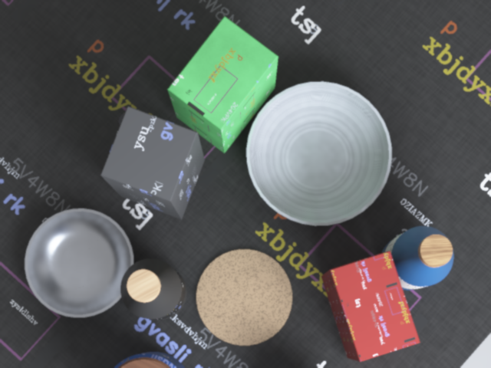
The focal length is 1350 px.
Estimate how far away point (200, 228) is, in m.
1.487
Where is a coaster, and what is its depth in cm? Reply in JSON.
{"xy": [244, 297], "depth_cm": 147.5}
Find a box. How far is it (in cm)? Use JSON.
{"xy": [224, 84], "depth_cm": 132.3}
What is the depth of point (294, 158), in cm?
149.1
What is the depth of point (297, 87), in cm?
145.4
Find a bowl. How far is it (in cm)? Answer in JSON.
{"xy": [77, 262], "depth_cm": 147.9}
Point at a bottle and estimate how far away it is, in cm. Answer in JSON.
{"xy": [421, 257], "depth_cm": 125.4}
